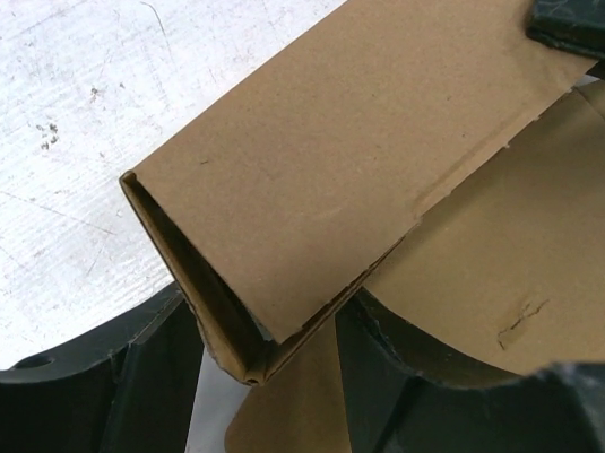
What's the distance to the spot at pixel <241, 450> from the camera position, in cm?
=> 16.4 cm
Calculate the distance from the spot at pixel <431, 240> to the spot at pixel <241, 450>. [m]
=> 0.113 m
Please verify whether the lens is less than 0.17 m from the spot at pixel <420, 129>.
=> yes
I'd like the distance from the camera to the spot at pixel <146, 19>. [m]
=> 0.201 m
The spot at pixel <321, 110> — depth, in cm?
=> 9.7 cm
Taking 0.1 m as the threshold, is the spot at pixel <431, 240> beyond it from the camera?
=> yes
